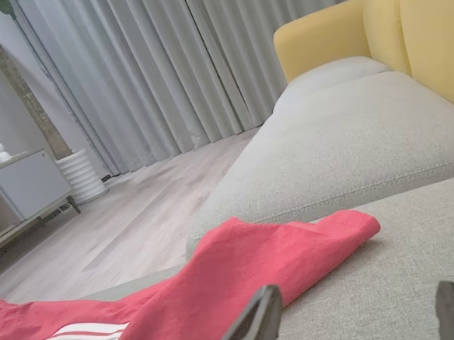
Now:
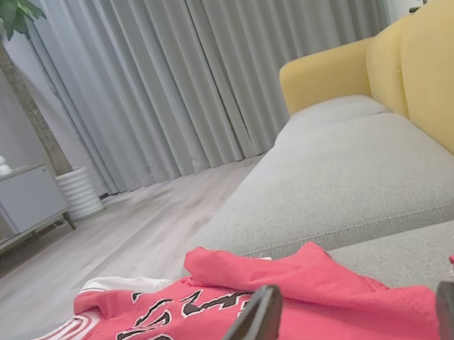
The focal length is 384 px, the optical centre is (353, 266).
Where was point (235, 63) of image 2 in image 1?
[228, 30]
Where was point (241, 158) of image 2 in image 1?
[240, 131]
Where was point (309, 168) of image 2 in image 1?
[309, 132]
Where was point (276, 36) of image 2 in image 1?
[269, 2]
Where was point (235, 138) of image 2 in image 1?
[234, 111]
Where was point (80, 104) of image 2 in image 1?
[73, 84]
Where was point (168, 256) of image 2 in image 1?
[174, 234]
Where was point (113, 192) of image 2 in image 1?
[114, 174]
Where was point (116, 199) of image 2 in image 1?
[118, 180]
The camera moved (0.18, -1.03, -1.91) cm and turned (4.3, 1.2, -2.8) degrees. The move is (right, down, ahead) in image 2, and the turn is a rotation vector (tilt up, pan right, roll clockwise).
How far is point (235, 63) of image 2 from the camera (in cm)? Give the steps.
In image 1: (228, 30)
Lens distortion: small
Corrected for the turn = (228, 30) rotated by (-4.3, -1.2, 2.8) degrees = (235, 61)
Parallax in y = 61 - 63 = -2 px, too small to triangulate
Depth by eye ≈ 325.0 cm
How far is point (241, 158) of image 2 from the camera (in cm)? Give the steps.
In image 1: (240, 131)
Lens distortion: small
Corrected for the turn = (240, 131) rotated by (-4.3, -1.2, 2.8) degrees = (240, 156)
Parallax in y = 156 - 158 = -2 px, too small to triangulate
Depth by eye ≈ 360.0 cm
